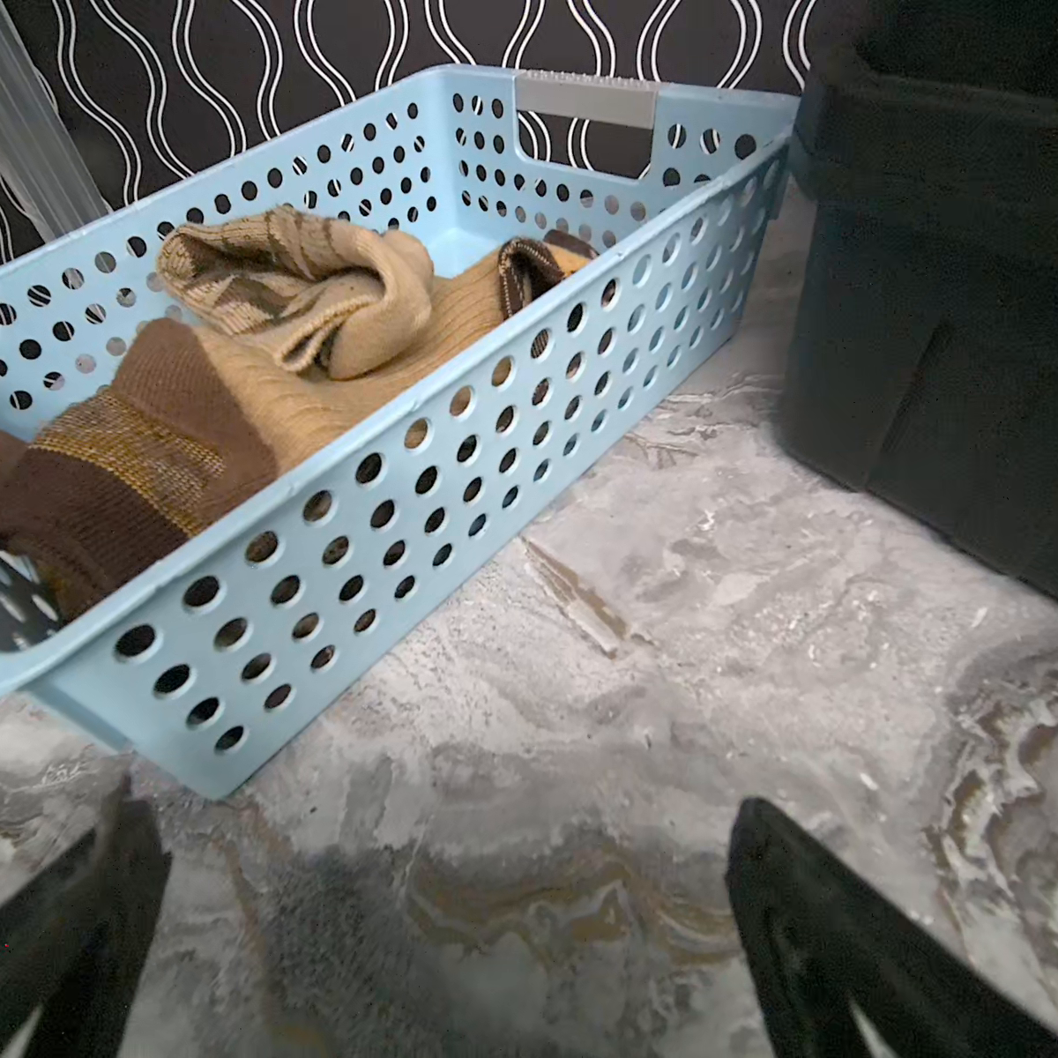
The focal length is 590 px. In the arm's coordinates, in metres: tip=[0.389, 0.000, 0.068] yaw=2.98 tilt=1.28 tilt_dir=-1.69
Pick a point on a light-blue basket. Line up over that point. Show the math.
Light-blue basket: pixel (198, 685)
Going straight down, the gripper lands at: (486, 931)
Gap right in the image ≈ -0.058 m
Gap up in the image ≈ 0.036 m
Image right, in the arm's axes = (cos(yaw), sin(yaw)) = (cos(2.98), sin(2.98)) = (-0.987, 0.161)
Image up, in the arm's axes = (-sin(yaw), cos(yaw)) = (-0.161, -0.987)
Move = gap right × image right + gap up × image up = -0.058 × (-0.987, 0.161) + 0.036 × (-0.161, -0.987) = (0.051, -0.045) m
Target = tip + move = (0.389, 0.000) + (0.051, -0.045) = (0.440, -0.045) m
Length of the move = √(0.051² + (-0.045)²) = 0.068 m
Lined up before moving (within 0.02 m)? 0.068 ≥ 0.02, so no
